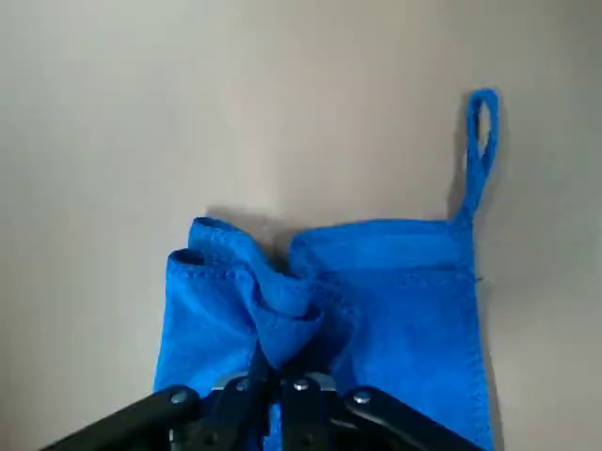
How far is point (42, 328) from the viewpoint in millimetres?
200

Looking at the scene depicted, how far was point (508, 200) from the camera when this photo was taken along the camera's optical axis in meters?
0.129

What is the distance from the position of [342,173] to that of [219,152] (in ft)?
0.177

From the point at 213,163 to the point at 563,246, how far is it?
0.138 m

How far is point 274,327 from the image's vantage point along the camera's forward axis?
0.133m

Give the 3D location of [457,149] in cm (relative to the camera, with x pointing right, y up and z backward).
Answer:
(5.6, 2.8, -13.0)

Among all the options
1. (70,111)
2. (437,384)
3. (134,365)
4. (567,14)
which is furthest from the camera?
(134,365)

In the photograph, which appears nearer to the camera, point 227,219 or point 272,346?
point 272,346

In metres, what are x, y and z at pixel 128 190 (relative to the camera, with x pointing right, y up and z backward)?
(-0.082, 0.017, -0.170)

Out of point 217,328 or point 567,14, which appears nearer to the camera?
point 567,14

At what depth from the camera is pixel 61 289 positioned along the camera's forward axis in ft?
0.628

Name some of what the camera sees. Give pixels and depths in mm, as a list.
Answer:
- dishcloth (377, 281): 145 mm

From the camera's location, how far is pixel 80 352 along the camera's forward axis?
0.645 ft

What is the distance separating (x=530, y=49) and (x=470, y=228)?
0.063m

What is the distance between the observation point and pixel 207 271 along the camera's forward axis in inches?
5.71

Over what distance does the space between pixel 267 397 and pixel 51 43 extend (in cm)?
18.1

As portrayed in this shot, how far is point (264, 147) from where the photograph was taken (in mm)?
149

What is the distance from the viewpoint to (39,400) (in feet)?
0.692
